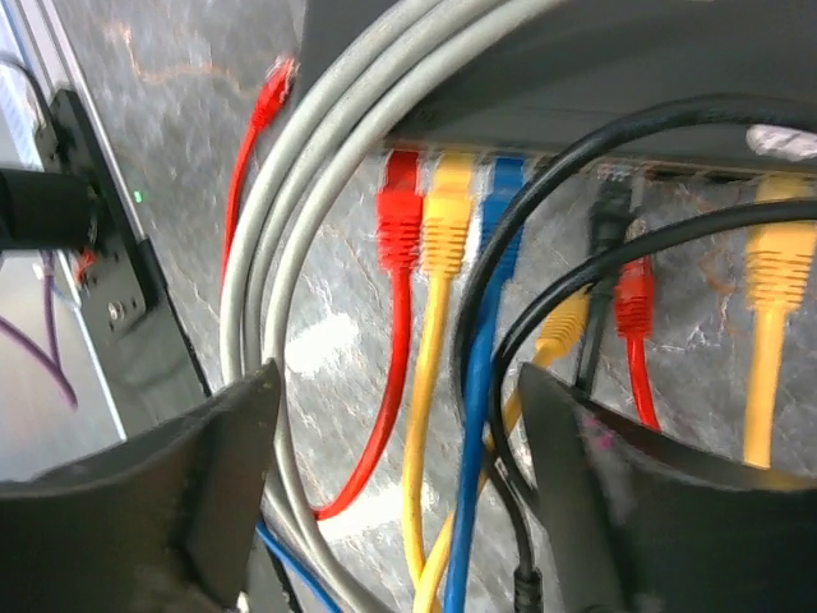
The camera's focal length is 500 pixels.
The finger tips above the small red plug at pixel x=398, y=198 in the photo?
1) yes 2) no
2
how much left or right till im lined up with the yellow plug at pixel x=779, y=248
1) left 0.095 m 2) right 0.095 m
2
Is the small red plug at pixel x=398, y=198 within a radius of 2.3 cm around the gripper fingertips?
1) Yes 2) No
2
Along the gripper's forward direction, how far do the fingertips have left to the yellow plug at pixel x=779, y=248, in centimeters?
1.0 cm
